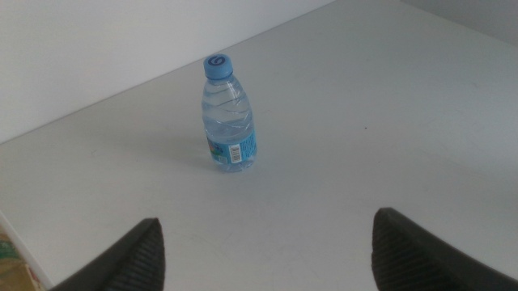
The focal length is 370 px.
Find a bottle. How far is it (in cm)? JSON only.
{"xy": [225, 104], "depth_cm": 43.4}
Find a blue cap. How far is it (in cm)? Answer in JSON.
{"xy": [218, 69], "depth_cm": 40.8}
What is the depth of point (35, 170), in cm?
55.1
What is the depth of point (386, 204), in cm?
45.4
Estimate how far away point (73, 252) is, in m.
0.444
